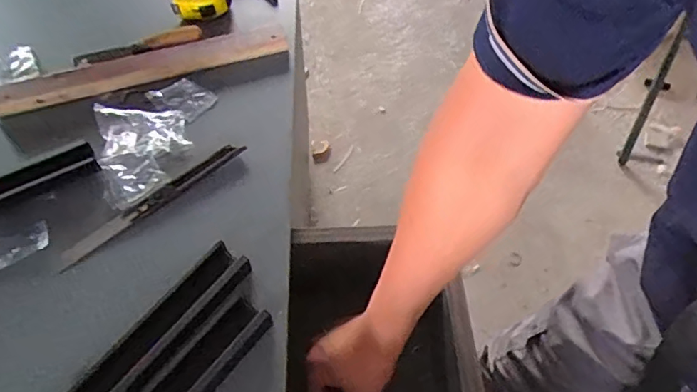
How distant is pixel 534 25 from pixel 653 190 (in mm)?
1575

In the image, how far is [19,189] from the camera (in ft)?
1.69

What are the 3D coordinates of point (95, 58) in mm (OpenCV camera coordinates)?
(-321, -175, 668)

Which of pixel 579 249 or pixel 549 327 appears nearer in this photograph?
pixel 549 327

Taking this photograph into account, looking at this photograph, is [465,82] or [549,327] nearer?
[465,82]

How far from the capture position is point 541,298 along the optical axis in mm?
1376

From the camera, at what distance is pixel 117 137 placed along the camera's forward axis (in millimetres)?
582

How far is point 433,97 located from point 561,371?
60.63 inches

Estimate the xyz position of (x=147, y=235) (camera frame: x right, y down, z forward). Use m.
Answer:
(-0.198, 0.039, 0.516)

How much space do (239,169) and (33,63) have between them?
0.33 m

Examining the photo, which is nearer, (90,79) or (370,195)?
(90,79)

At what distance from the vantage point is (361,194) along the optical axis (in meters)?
1.63

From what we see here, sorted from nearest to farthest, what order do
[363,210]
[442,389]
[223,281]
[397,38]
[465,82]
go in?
[465,82], [223,281], [442,389], [363,210], [397,38]

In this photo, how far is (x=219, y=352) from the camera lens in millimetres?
425

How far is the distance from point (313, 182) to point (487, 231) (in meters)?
1.30

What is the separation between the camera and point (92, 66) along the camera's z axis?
65.0cm

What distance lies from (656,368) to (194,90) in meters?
0.57

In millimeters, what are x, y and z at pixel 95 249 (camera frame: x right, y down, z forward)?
(-237, 50, 492)

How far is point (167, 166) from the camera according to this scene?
1.853 feet

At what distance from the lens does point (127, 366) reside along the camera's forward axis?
40.3 centimetres

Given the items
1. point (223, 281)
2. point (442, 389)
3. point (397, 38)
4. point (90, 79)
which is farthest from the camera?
point (397, 38)

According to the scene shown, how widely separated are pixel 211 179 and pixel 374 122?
4.707 feet

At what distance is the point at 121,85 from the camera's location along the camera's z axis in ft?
2.14
